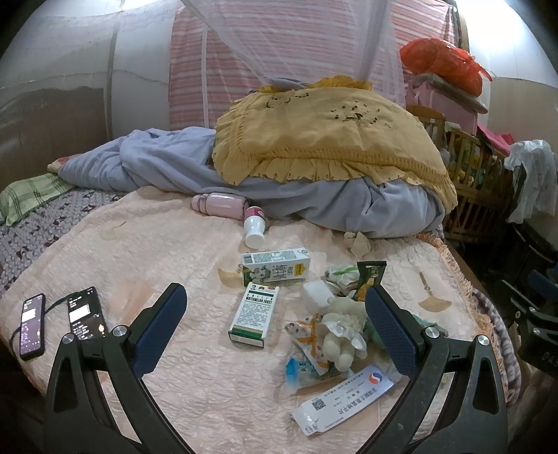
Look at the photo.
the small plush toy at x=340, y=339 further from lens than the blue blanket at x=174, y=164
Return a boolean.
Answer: False
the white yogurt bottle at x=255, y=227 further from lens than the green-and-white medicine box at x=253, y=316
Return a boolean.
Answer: True
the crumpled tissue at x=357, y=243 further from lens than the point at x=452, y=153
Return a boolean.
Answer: False
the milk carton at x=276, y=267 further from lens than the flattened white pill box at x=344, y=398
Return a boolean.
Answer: True
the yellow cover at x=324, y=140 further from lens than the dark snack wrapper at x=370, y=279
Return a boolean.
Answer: True
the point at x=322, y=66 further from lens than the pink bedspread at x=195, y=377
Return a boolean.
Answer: True
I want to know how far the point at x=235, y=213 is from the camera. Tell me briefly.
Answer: I'd say 0.528 meters.
